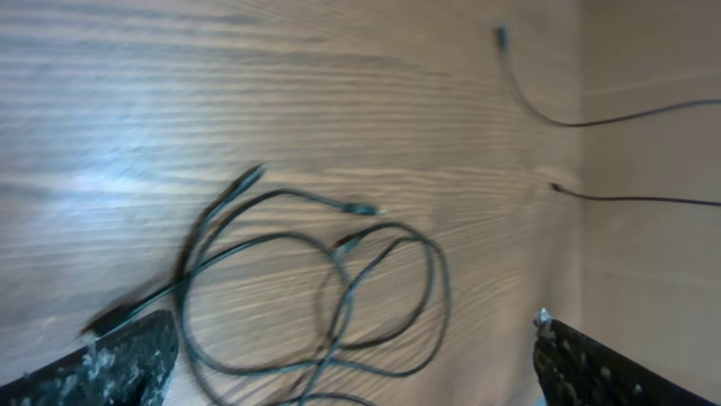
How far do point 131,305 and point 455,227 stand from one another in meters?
0.369

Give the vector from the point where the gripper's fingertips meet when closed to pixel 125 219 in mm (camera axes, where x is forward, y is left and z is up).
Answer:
(140, 152, 24)

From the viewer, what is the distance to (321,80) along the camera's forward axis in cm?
33.7

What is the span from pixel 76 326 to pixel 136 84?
6.13 inches

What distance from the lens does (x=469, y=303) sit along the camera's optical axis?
1.664ft

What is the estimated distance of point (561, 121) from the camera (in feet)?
2.385

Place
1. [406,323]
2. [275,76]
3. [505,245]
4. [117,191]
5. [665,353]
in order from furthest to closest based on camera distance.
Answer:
[665,353] > [505,245] > [406,323] > [275,76] > [117,191]

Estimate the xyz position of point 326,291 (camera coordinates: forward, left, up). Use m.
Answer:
(0.343, 0.033, -0.082)

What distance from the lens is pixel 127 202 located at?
0.236 metres

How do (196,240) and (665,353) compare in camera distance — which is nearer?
(196,240)

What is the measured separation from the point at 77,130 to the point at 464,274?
441 millimetres

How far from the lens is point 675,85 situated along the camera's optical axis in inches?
27.00

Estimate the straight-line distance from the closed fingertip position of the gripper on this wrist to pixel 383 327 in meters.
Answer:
0.317

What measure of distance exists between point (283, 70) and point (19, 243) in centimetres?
21.2

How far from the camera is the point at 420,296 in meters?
0.437

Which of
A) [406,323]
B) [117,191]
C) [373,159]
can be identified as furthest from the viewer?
[406,323]

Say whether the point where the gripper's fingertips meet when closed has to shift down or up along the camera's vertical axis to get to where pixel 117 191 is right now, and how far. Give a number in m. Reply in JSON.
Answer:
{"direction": "up", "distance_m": 0.042}

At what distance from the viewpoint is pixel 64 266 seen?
215 mm

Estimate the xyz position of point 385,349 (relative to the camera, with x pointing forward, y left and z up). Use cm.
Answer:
(39.8, -2.6, -15.8)

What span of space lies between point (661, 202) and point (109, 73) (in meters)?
0.891

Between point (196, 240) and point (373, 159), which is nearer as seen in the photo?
point (196, 240)

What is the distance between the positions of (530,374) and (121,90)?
2.346ft

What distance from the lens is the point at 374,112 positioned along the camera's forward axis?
0.381 metres

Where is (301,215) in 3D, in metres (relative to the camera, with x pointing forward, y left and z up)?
(0.324, 0.053, -0.011)

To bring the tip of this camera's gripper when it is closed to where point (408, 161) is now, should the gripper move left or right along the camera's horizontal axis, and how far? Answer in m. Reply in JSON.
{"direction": "right", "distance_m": 0.054}

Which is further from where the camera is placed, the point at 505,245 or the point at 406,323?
the point at 505,245

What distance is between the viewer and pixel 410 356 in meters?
0.426
